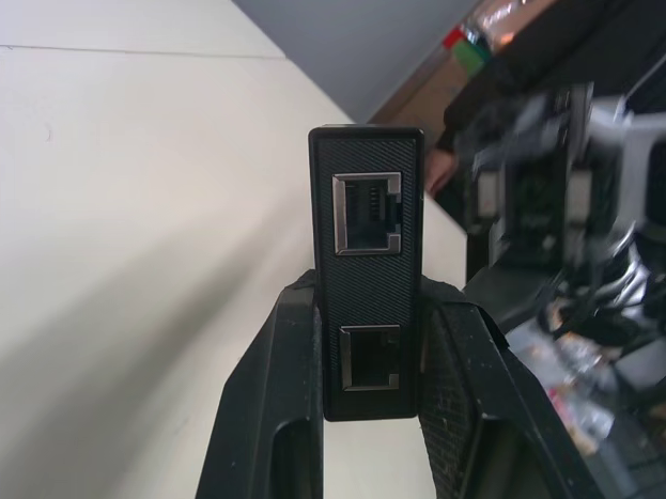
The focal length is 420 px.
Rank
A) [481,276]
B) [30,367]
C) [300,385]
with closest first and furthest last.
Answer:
[300,385]
[30,367]
[481,276]

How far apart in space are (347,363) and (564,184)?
0.132 m

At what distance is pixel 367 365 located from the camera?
0.265 feet

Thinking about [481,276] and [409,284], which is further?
[481,276]

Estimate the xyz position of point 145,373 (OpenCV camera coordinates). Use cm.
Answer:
(-7.9, 5.3, 17.6)

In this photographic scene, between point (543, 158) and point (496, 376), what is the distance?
0.440 ft

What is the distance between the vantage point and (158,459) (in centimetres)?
15.7

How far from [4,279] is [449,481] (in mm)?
177

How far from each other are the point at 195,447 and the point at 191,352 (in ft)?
0.145

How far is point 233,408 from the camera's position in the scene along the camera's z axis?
60 mm

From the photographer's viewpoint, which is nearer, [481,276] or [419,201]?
[419,201]

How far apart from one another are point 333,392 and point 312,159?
0.148 ft

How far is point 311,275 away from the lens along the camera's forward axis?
9.0 cm

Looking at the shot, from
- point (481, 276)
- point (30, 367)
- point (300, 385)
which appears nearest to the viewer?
point (300, 385)

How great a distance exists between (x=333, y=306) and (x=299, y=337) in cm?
1.2

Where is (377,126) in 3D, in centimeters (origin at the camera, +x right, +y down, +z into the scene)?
(0.8, -2.3, 7.8)

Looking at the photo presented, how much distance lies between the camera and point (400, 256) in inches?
3.10

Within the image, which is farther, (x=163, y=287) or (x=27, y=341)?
(x=163, y=287)

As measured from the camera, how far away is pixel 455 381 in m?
0.063

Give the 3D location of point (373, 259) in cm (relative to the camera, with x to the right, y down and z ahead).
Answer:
(0.8, 0.2, 7.9)

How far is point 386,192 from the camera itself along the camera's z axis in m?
0.078

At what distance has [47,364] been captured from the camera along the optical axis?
0.153 metres

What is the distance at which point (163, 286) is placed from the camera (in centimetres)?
21.1
